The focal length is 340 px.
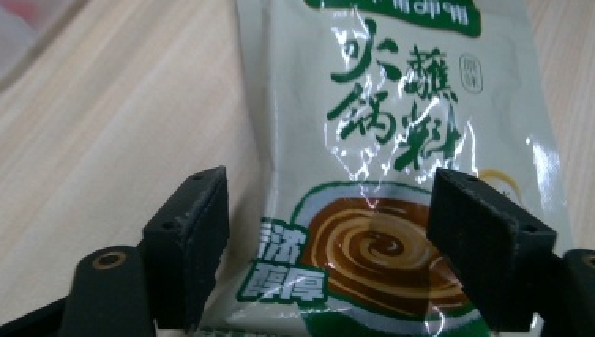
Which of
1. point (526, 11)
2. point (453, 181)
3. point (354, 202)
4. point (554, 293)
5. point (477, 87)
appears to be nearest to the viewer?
point (554, 293)

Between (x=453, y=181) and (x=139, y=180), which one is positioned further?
(x=139, y=180)

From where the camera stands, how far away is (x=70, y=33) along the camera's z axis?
0.133 meters

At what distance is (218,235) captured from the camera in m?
0.084

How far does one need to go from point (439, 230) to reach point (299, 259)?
0.128ft

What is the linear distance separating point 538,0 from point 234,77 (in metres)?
0.145

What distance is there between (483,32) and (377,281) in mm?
112

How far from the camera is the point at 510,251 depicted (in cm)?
6.5

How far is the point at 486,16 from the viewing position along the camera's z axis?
0.471ft

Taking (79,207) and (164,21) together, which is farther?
(164,21)

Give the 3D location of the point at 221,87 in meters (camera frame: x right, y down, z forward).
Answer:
(-0.029, -0.031, 0.130)

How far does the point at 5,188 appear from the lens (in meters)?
0.111

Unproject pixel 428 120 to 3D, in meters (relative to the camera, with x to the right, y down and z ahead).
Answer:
(0.046, -0.017, 0.120)

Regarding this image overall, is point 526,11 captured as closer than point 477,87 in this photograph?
No

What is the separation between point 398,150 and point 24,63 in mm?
139

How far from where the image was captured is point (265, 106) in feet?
0.388

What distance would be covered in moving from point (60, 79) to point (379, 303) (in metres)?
0.135

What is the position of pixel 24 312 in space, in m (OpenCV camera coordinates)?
(-0.080, 0.042, 0.100)

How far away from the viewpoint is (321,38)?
4.93 inches

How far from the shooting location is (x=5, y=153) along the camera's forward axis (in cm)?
11.5

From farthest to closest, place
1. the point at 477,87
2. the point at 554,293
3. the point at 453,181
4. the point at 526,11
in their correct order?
the point at 526,11, the point at 477,87, the point at 453,181, the point at 554,293

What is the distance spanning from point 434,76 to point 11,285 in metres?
0.154

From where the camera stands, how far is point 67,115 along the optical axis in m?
0.121
